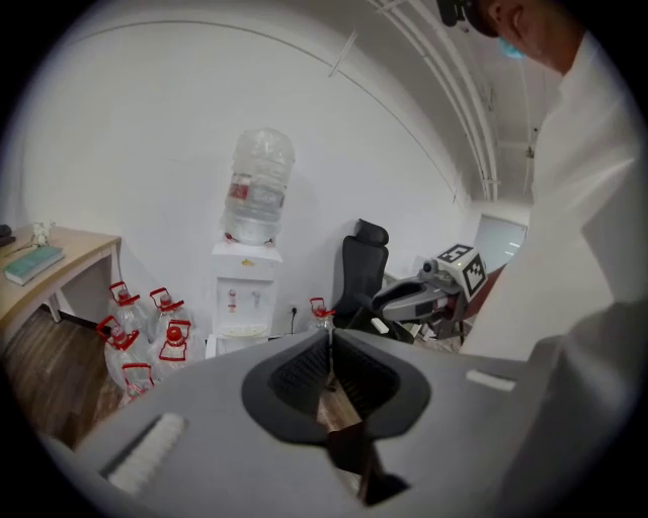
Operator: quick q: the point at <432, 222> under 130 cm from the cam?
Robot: no
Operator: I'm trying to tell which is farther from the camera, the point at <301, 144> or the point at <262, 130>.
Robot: the point at <301, 144>
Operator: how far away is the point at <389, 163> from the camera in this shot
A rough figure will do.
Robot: 112 cm
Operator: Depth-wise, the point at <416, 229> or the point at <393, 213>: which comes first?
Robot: the point at <393, 213>
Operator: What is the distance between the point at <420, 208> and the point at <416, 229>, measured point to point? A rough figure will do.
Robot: 23 cm
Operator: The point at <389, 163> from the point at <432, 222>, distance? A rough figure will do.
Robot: 106 cm
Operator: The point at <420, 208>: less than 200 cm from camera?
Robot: yes
